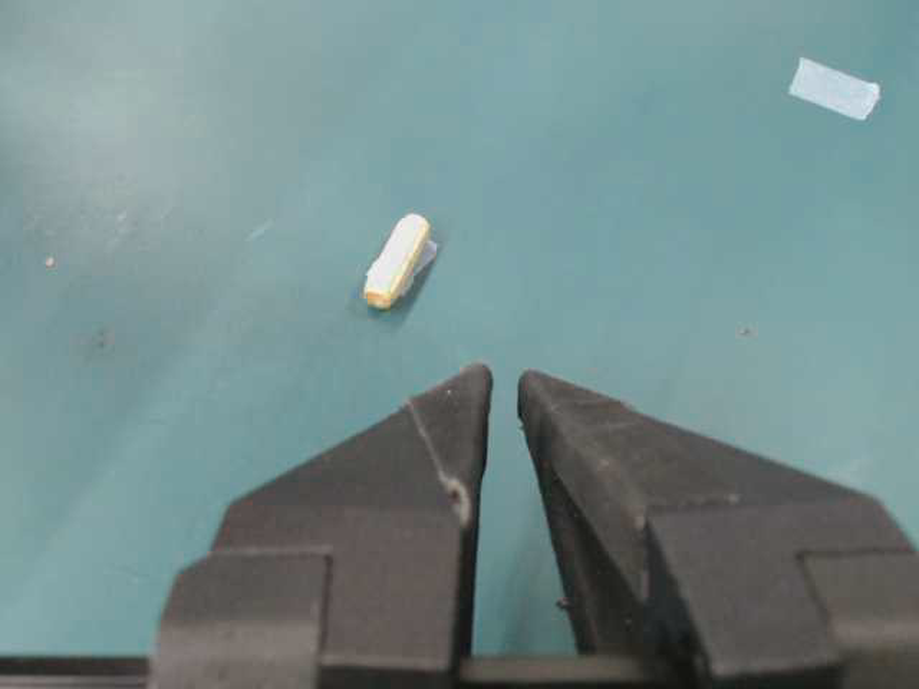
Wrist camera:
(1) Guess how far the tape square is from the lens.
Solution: About 327 mm from the camera.
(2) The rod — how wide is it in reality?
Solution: Probably around 12 mm.
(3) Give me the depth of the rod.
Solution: I'd say 246 mm.
